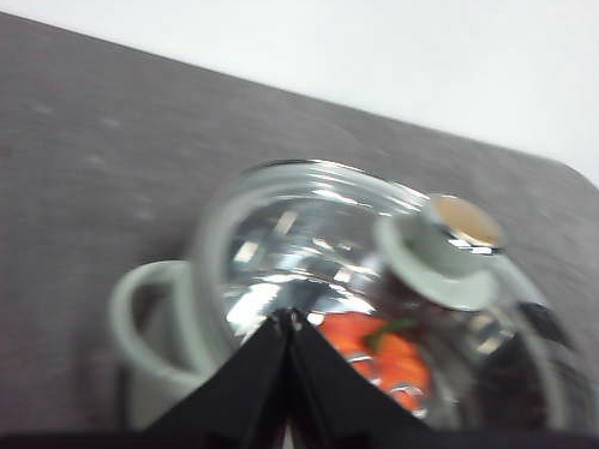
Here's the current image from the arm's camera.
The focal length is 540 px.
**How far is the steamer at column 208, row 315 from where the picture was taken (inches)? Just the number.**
9.7

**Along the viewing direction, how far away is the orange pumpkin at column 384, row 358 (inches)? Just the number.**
13.0

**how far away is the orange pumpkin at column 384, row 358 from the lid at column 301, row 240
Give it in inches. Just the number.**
3.8

